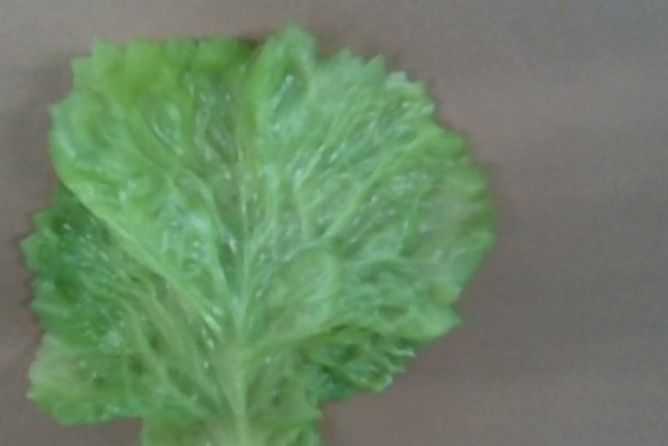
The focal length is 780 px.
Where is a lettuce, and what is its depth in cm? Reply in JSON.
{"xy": [265, 227], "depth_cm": 18.7}
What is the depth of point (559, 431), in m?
0.241
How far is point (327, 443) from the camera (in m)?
0.234
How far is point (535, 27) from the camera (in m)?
0.194
